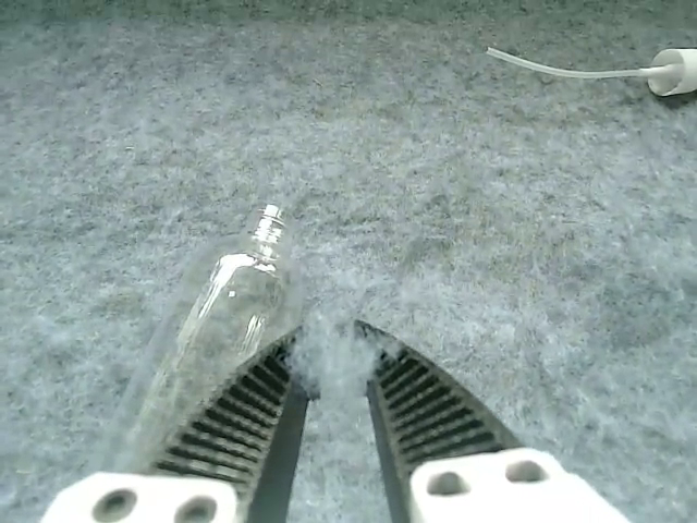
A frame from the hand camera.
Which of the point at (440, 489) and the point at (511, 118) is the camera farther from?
the point at (511, 118)
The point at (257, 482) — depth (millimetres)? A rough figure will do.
around 84 mm
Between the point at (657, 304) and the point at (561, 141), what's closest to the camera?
the point at (657, 304)
